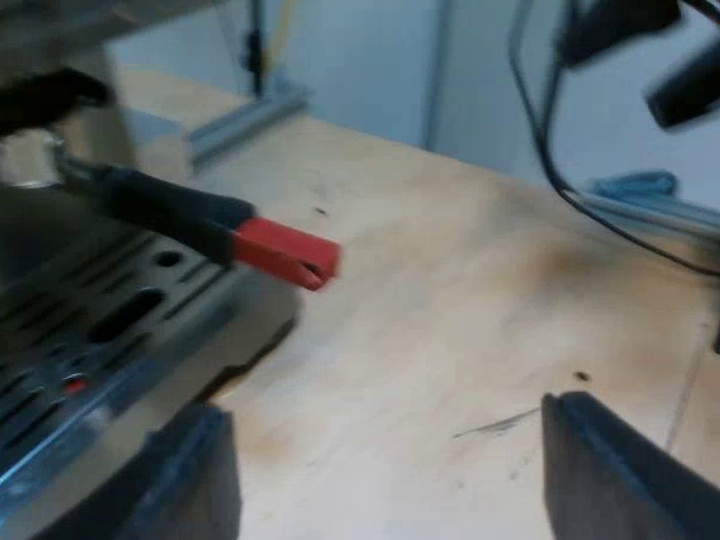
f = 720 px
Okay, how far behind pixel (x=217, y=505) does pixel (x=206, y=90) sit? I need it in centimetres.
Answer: 73.0 cm
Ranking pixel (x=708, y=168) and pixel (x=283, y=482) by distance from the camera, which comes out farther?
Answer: Pixel (x=708, y=168)
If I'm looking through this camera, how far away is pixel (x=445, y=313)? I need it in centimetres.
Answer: 52.4 cm
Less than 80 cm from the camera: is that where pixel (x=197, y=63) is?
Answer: No
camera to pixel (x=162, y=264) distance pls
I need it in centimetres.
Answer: 47.6 cm
